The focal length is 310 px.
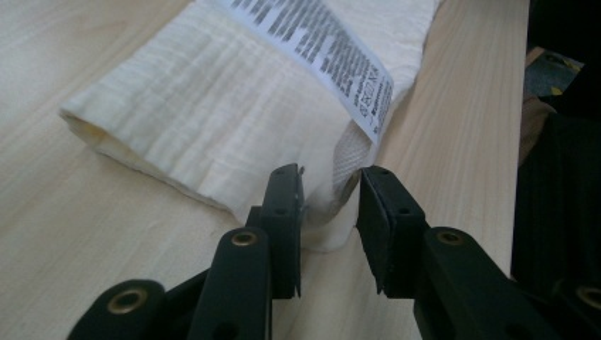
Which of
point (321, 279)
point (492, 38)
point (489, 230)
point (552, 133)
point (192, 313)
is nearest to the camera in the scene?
point (192, 313)

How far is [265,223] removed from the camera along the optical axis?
75mm

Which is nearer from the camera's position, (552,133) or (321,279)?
(321,279)

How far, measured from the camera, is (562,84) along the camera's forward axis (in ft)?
4.294

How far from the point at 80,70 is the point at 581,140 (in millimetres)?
367

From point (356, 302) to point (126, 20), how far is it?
198 millimetres

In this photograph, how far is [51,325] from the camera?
0.105 m

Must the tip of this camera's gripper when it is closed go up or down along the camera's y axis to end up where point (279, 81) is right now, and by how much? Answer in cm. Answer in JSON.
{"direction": "up", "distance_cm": 5.8}

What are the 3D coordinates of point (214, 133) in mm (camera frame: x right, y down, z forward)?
(-42, -18, 152)

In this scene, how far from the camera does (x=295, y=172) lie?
0.099m

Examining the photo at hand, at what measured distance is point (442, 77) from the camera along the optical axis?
0.201 m

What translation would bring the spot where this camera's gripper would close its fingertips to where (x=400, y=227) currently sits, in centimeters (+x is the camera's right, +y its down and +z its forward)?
(1.4, 0.6, -4.1)

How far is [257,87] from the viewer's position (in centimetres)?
17.0

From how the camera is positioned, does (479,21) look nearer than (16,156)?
No

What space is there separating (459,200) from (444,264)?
11.0 centimetres

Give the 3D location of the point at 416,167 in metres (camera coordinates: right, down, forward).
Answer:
(0.061, -0.001, 0.163)

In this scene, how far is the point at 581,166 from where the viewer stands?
0.240 meters

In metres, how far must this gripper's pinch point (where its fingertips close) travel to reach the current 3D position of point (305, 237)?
0.030

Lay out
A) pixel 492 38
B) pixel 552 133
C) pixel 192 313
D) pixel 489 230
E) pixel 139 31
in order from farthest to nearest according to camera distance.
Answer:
pixel 552 133 → pixel 492 38 → pixel 139 31 → pixel 489 230 → pixel 192 313

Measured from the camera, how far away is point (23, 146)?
13.3 cm

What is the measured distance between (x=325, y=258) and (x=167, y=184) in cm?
7.6

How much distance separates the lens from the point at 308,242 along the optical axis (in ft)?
0.435

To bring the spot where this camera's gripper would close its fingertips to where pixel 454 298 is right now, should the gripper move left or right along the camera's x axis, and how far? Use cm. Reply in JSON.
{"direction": "right", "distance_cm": 1.8}

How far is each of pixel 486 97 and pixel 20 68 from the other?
265mm

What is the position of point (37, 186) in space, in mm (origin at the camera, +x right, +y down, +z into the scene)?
(-109, 7, 126)

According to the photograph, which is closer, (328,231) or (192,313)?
(192,313)

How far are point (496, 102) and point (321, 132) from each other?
0.124 metres
